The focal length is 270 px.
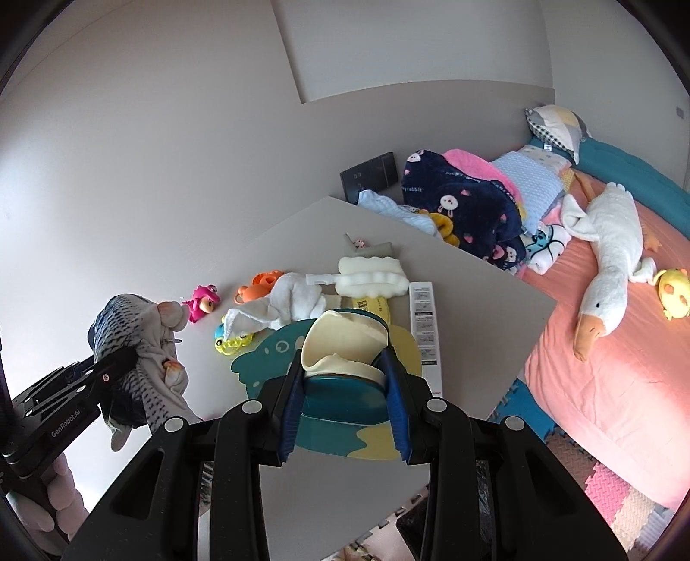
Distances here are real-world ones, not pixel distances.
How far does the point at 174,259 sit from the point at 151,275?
0.056m

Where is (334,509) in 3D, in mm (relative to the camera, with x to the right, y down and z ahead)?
(-9, 186, 168)

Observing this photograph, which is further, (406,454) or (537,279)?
(537,279)

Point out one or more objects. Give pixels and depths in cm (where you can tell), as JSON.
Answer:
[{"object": "cream sponge", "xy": [370, 276], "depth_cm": 29.0}, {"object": "plush goose", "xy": [604, 268]}, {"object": "table", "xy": [474, 294], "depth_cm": 29.4}, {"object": "white box", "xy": [425, 324], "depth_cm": 25.2}, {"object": "white cloth", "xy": [289, 306], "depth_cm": 28.7}]

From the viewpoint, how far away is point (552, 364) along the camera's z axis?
1.843 feet

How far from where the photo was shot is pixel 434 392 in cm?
20.3

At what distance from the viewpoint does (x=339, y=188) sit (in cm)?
57.8

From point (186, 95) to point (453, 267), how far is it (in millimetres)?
499

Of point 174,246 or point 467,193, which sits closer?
point 174,246

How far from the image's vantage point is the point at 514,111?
0.916 meters

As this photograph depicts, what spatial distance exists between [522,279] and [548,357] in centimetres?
24.2

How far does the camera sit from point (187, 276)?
0.452 metres

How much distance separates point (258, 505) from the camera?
1.66 inches

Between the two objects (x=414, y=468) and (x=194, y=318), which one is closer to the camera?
(x=414, y=468)

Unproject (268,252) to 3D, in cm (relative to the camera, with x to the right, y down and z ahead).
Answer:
(-13.6, -6.8, 45.5)

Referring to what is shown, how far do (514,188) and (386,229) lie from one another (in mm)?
359

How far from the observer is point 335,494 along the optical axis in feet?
0.584

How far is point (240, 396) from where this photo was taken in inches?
10.42
